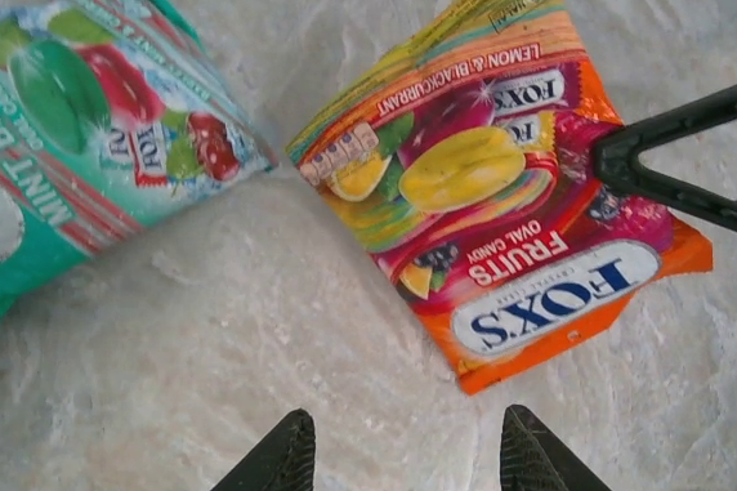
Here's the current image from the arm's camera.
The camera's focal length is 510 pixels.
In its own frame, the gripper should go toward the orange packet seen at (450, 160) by 1.7 cm right and 1.6 cm up.
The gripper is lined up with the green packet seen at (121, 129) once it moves 12.7 cm left and 2.2 cm up.
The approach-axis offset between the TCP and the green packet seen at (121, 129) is 15.5 cm.
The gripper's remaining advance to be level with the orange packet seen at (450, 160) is 12.7 cm.
